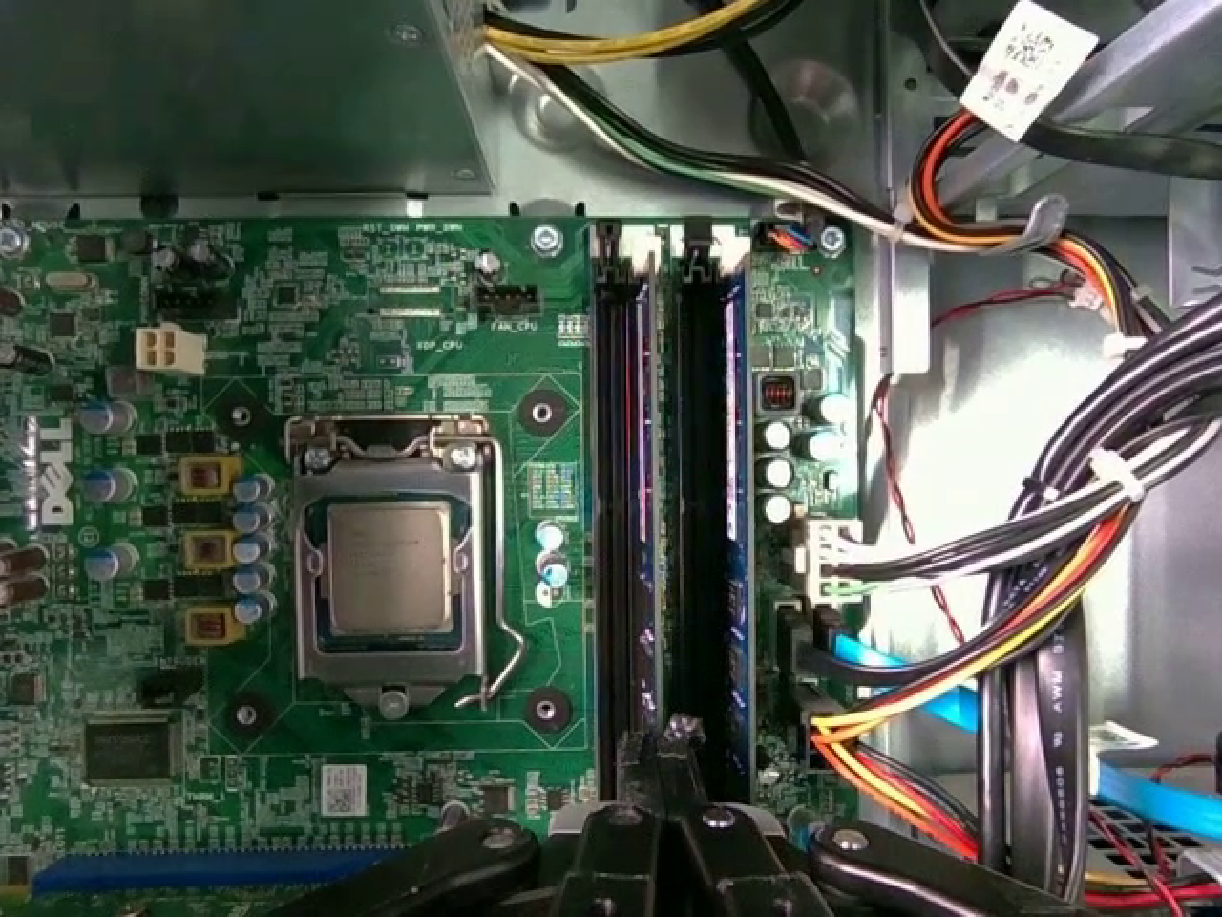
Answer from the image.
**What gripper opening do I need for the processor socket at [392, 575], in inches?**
1.2 in

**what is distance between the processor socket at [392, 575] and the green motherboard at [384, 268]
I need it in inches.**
3.0 in

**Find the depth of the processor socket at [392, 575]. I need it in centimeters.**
18.5 cm

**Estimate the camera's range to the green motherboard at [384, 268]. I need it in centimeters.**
19.0 cm

